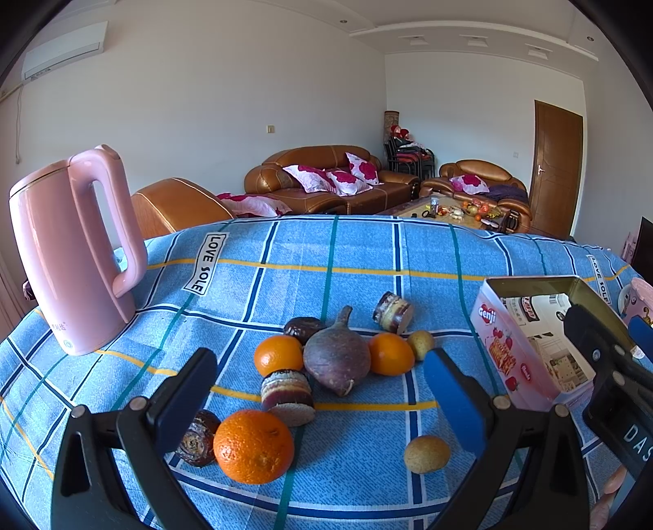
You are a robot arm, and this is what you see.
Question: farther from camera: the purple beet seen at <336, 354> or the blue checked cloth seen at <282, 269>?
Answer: The blue checked cloth

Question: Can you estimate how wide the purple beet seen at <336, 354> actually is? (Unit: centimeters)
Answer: 4.4 cm

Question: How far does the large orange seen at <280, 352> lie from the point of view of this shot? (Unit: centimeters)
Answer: 17.6 cm

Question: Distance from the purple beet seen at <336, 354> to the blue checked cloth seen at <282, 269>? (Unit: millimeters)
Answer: 152 mm

